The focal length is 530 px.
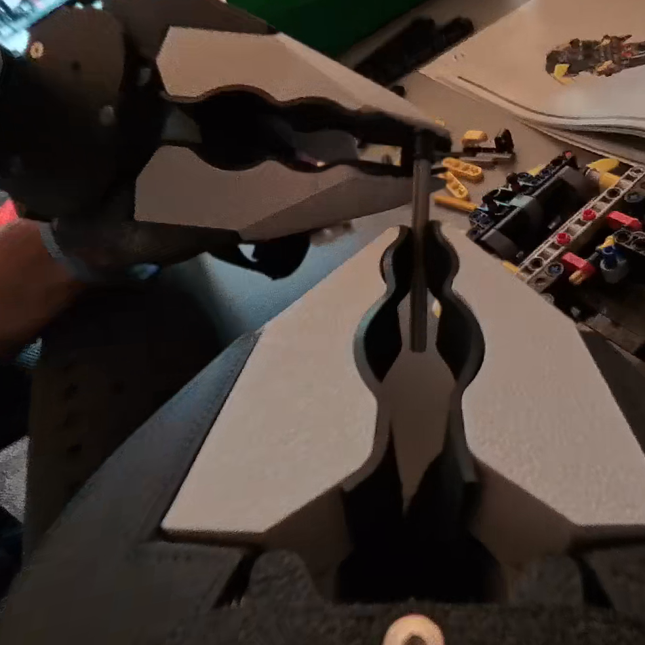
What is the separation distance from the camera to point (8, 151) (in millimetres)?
208

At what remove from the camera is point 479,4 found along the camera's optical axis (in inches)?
17.21

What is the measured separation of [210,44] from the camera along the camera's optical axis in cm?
17.1

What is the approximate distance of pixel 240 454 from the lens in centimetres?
7.8

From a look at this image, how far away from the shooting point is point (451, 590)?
17.2cm

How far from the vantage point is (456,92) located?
1.185ft

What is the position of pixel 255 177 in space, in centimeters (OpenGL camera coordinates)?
(-1.7, 4.4, -16.1)

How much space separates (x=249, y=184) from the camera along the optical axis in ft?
0.533

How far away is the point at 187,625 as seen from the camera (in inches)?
2.25

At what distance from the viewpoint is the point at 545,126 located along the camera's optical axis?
0.948 ft
